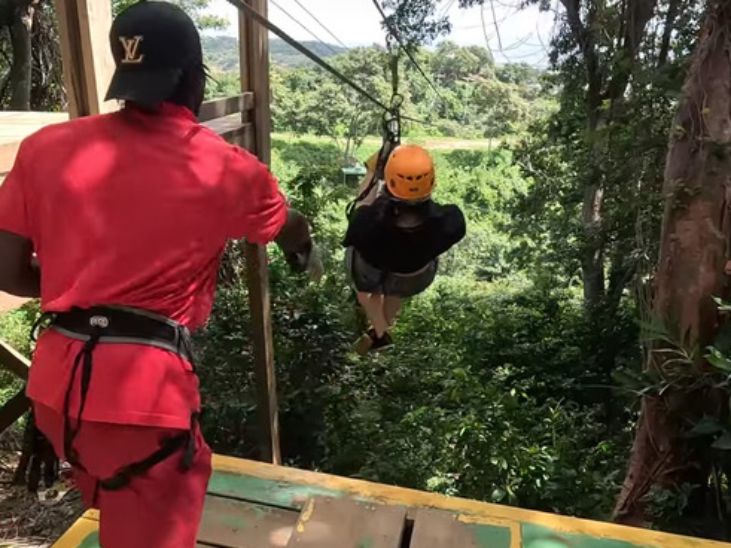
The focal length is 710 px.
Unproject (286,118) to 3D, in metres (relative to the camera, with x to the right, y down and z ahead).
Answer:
(-2.86, -5.64, 25.57)

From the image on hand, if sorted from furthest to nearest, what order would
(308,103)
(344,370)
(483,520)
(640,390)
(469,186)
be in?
(308,103), (469,186), (344,370), (640,390), (483,520)

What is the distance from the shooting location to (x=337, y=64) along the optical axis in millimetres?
27262

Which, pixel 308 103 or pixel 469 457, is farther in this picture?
pixel 308 103

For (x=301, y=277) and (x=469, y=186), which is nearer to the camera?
(x=301, y=277)

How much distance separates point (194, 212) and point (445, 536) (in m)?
1.38

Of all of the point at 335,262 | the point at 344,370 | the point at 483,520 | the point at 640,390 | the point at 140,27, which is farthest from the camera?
the point at 335,262

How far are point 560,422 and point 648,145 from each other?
2.47 meters

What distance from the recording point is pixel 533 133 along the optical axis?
1023cm

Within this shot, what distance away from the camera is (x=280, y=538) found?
2406 millimetres

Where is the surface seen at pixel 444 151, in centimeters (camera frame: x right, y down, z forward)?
(284, -442, 2537)

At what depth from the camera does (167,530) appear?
1642 millimetres

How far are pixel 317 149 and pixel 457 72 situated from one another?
6018 millimetres

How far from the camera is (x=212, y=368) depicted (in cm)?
620

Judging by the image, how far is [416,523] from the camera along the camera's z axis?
7.78 feet

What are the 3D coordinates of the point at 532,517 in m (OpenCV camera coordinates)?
(0.57, 0.83, 2.44)

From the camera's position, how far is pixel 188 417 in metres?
1.62

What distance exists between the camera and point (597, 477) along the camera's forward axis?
5.16m

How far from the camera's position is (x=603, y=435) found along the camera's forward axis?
6396mm

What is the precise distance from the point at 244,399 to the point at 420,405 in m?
1.68

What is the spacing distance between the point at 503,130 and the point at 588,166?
15074mm

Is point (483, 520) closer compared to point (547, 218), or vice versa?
point (483, 520)

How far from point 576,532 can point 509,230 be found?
363 inches
